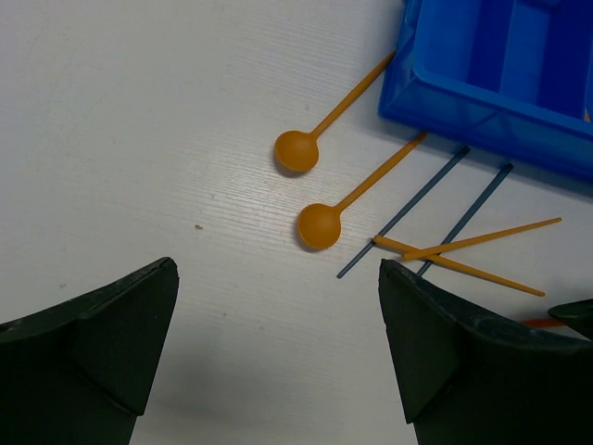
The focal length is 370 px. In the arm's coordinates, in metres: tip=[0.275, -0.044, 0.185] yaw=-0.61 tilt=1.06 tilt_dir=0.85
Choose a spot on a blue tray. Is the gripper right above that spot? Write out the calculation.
Blue tray: pixel (493, 74)
Going straight down, the gripper lands at: (248, 276)
Gap right in the picture ≈ 0.223 m
Gap up in the picture ≈ 0.187 m
Picture right, in the arm's axes = (cos(yaw), sin(yaw)) = (cos(-0.61), sin(-0.61)) = (0.820, -0.573)
Picture up, in the arm's axes = (-sin(yaw), cos(yaw)) = (0.573, 0.820)
Move = gap right × picture right + gap up × picture up = 0.223 × (0.820, -0.573) + 0.187 × (0.573, 0.820) = (0.290, 0.026) m
Goal = tip + move = (0.275, -0.044) + (0.290, 0.026) = (0.565, -0.018) m
Distance to move = √(0.290² + 0.026²) = 0.291 m
Lined up (within 0.02 m)? 0.291 ≥ 0.02, so no
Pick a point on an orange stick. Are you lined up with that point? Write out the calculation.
Orange stick: pixel (446, 247)
Going straight down, the gripper lands at: (248, 276)
Gap right in the picture ≈ 0.188 m
Gap up in the picture ≈ 0.028 m
Picture right, in the arm's axes = (cos(yaw), sin(yaw)) = (cos(-0.61), sin(-0.61)) = (0.820, -0.573)
Picture up, in the arm's axes = (-sin(yaw), cos(yaw)) = (0.573, 0.820)
Move = gap right × picture right + gap up × picture up = 0.188 × (0.820, -0.573) + 0.028 × (0.573, 0.820) = (0.170, -0.085) m
Goal = tip + move = (0.275, -0.044) + (0.170, -0.085) = (0.445, -0.129) m
Distance to move = √(0.170² + (-0.085)²) = 0.190 m
Lined up (within 0.02 m)? 0.190 ≥ 0.02, so no
